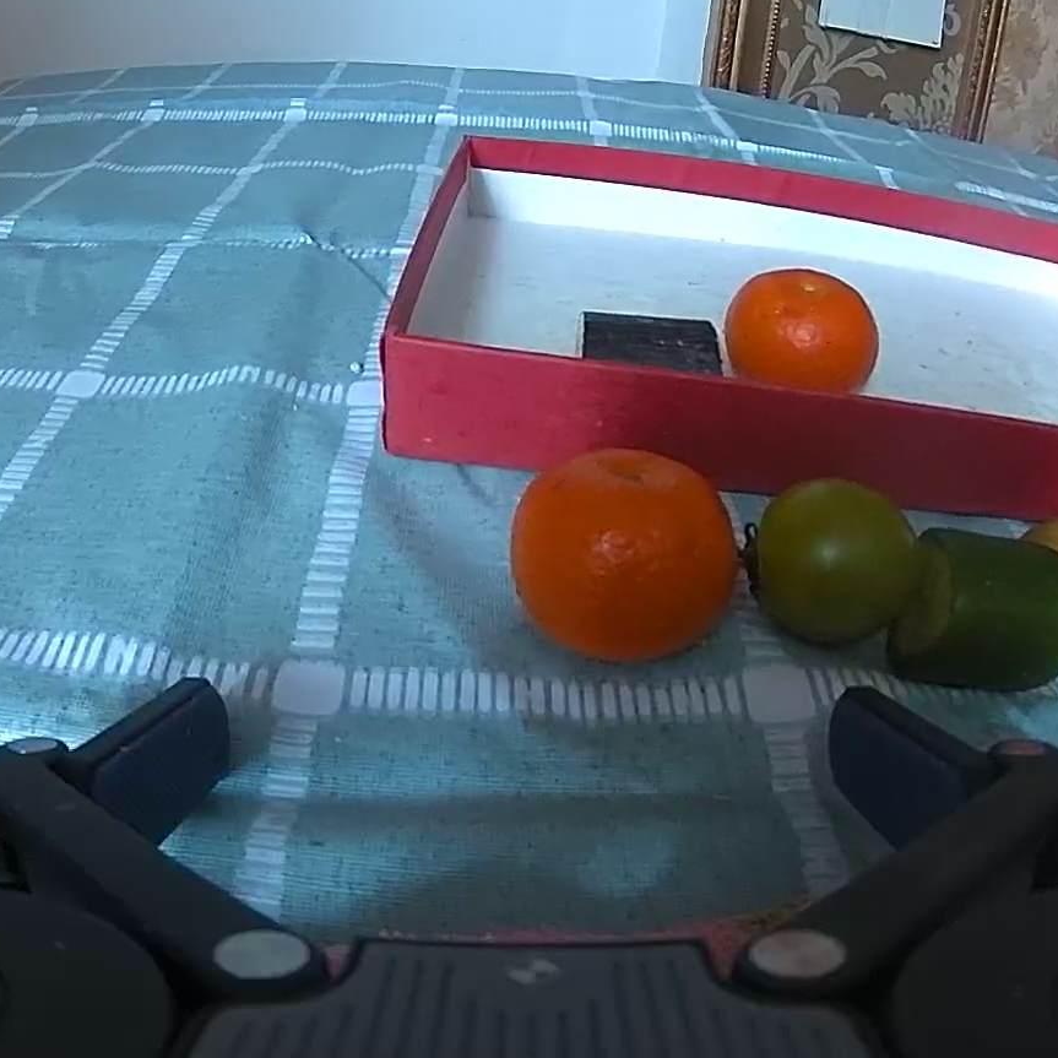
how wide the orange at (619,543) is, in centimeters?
About 4.3 centimeters across.

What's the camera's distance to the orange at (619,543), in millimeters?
I'd estimate 161 millimeters.

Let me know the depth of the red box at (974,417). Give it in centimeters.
Roughly 20.6 centimeters.

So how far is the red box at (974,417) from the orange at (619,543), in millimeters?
Roughly 107 millimeters in a straight line.

